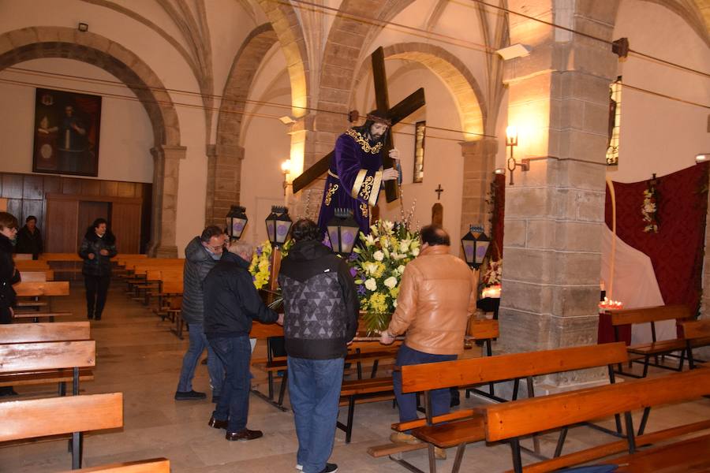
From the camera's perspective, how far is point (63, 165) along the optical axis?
1722 cm

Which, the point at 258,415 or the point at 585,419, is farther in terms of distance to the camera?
the point at 258,415

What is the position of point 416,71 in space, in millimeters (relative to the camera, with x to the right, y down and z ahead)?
(1921, -5193, 18734)

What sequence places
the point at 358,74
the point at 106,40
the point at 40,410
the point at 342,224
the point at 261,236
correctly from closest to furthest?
the point at 40,410 → the point at 342,224 → the point at 358,74 → the point at 106,40 → the point at 261,236

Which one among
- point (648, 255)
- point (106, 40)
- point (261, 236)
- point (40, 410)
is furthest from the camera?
point (261, 236)

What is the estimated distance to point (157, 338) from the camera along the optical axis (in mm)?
8719

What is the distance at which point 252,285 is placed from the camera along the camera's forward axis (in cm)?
455

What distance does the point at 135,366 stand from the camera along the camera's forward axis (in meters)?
6.92

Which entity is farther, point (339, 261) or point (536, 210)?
point (536, 210)

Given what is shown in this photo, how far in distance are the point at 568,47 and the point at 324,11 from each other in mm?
5874

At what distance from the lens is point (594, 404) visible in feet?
11.1

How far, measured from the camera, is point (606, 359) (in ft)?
16.1

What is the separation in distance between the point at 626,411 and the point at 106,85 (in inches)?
685

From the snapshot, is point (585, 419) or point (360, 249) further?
point (360, 249)

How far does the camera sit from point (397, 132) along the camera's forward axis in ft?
62.4

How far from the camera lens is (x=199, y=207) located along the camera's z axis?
17172 millimetres

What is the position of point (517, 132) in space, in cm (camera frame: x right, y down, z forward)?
(169, -108, 622)

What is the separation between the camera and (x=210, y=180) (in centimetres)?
1708

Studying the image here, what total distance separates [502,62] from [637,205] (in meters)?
5.26

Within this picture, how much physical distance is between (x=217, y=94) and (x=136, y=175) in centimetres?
389

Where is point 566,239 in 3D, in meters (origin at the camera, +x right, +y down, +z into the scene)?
(2.08, 0.03, 5.88)

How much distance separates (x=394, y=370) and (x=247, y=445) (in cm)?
126

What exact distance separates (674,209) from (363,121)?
8.92 meters
